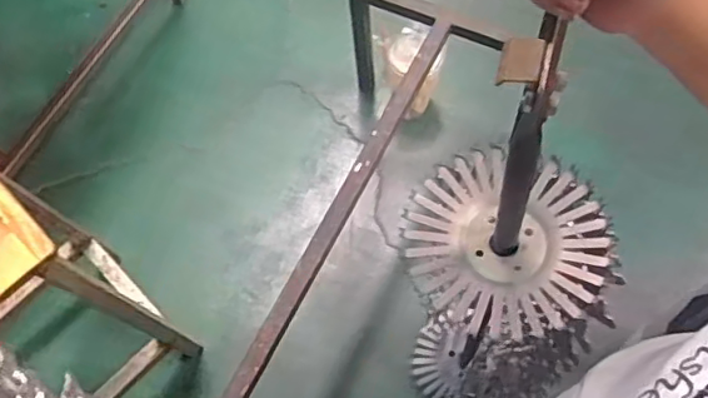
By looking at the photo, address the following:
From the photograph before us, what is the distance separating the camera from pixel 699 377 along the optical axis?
338 mm

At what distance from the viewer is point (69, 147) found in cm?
158.0

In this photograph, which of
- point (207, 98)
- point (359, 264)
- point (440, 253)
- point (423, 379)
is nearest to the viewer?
point (440, 253)

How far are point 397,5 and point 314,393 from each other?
0.77 m

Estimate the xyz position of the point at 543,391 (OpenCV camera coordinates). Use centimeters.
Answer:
(30.5, 30.9, 113.5)

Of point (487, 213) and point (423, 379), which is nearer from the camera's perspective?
point (487, 213)

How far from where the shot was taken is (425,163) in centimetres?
157.3

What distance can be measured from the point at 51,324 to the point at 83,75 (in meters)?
0.60

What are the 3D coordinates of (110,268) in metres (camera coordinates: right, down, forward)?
(-0.468, 0.133, 1.356)

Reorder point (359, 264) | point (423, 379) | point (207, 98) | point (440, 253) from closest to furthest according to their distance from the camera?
point (440, 253) < point (423, 379) < point (359, 264) < point (207, 98)

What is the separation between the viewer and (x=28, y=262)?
0.83 m

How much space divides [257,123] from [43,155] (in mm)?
471

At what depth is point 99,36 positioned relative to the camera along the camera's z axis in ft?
5.92

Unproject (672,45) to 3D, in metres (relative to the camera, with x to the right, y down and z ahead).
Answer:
(0.164, -0.079, 0.364)

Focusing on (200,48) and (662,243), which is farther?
(200,48)

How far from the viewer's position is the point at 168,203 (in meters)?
1.58

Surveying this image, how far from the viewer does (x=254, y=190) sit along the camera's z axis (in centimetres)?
161.9

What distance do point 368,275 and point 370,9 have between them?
0.54 meters

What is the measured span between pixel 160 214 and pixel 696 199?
110.6 cm

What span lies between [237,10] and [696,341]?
1.62 metres

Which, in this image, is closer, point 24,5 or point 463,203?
point 463,203

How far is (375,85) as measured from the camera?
5.295 ft

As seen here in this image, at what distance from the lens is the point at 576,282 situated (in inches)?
26.95
